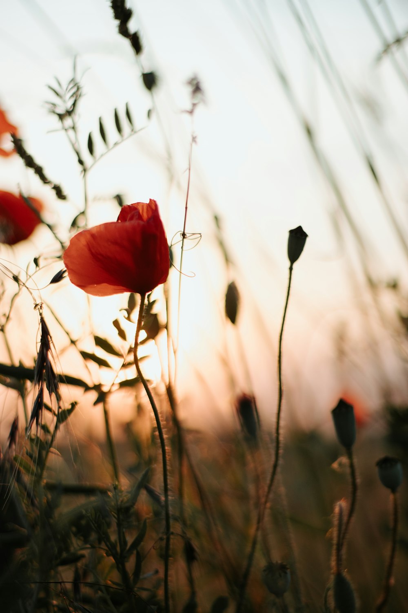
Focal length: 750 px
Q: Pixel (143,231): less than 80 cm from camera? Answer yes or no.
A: yes
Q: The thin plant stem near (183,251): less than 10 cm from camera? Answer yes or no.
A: no
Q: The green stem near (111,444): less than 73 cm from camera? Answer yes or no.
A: yes
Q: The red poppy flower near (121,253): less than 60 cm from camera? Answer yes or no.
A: yes
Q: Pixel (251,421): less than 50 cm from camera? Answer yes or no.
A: yes
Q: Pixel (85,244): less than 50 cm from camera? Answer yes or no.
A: yes
